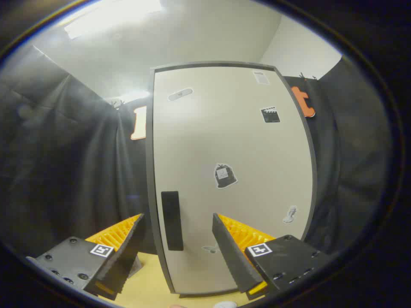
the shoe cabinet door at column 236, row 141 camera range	23cm
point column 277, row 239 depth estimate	7cm
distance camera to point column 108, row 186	71cm
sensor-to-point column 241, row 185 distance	22cm
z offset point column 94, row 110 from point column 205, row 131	36cm
